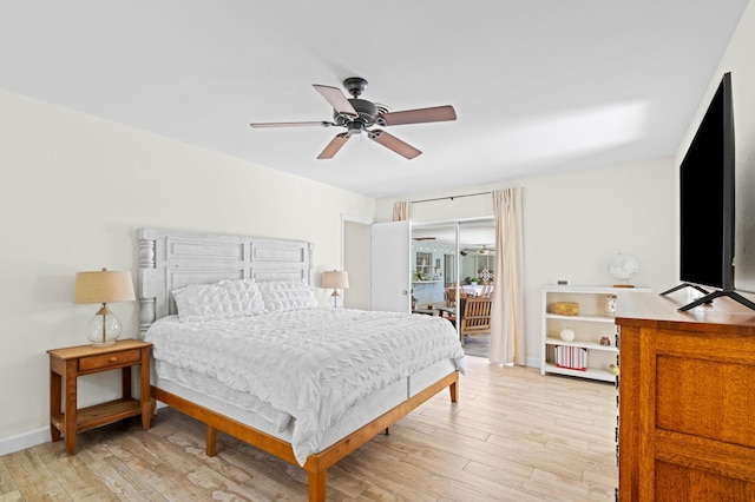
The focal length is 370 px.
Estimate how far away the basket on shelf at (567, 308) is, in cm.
458.6
